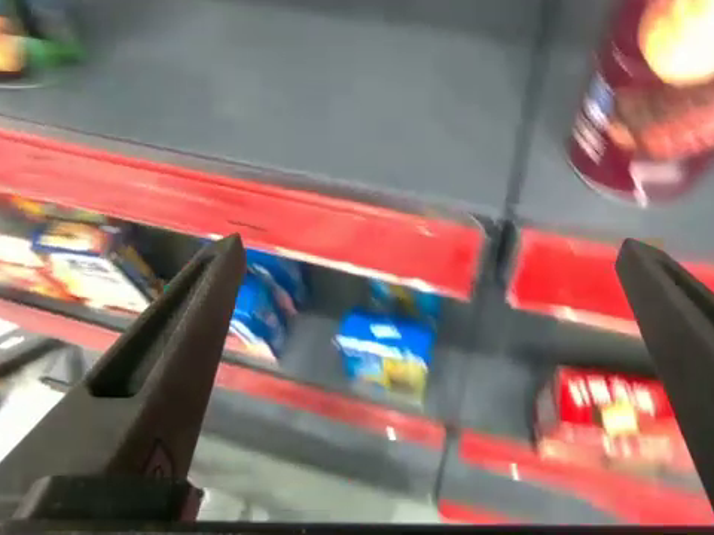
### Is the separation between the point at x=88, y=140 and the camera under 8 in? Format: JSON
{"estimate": false}

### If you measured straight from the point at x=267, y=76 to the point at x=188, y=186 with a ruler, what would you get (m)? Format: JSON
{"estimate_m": 0.090}

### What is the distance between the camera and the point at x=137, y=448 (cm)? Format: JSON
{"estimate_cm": 7.5}

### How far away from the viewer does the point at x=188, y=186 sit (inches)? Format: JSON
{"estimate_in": 10.4}

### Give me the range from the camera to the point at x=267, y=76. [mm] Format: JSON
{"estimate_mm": 301}

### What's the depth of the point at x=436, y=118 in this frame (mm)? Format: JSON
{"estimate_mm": 262}

